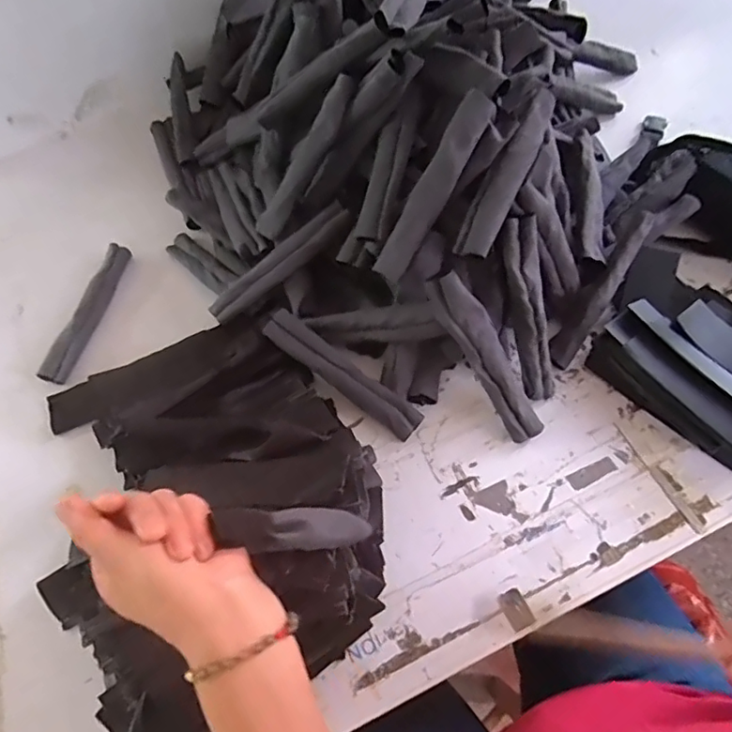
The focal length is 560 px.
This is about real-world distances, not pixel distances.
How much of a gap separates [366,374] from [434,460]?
0.11m

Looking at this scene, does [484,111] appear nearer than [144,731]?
No

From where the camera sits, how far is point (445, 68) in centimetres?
56.1

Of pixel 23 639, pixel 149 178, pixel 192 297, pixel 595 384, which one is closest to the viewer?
pixel 23 639

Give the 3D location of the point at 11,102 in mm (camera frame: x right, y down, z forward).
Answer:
(-503, -374, 791)

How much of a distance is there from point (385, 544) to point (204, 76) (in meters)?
0.65

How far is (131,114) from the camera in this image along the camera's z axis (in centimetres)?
83.5

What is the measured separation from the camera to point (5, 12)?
756 mm

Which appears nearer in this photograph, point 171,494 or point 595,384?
point 171,494

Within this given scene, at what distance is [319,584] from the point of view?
445 millimetres

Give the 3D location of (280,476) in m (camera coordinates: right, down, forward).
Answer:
(-0.074, 0.095, 0.480)

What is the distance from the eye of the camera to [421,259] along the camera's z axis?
567 mm

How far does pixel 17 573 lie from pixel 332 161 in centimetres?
51.1

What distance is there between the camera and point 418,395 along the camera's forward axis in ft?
1.93

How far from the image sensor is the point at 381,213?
0.56m

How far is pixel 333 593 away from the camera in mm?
443

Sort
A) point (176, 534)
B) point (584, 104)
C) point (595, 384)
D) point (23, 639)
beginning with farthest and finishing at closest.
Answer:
point (584, 104)
point (595, 384)
point (23, 639)
point (176, 534)

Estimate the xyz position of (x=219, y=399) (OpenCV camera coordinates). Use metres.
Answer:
(-0.146, 0.033, 0.556)

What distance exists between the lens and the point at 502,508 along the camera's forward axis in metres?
0.54

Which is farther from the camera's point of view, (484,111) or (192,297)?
(192,297)

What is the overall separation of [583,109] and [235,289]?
0.54 metres

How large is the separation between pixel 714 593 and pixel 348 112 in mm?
1235

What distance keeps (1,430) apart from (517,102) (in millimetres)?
634
